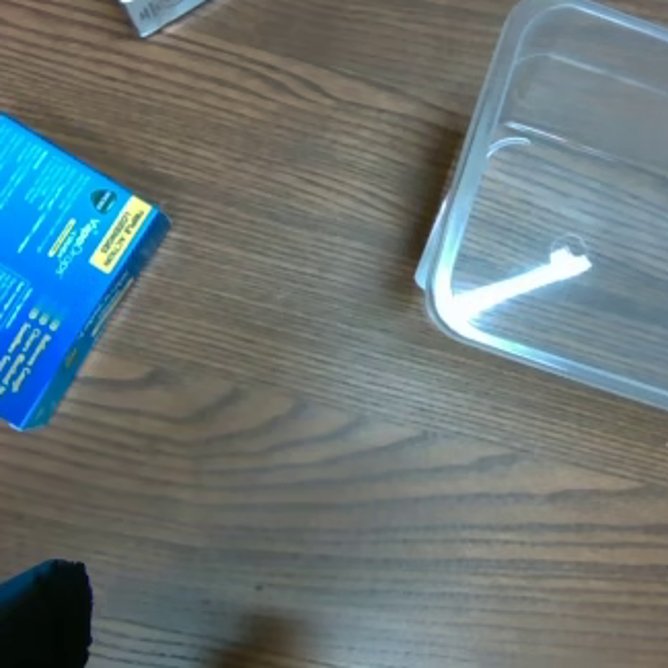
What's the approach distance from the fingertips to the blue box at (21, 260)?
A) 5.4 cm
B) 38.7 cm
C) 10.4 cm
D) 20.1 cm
D) 20.1 cm
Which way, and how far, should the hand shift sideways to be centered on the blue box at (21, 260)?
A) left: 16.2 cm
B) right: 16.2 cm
A) left: 16.2 cm
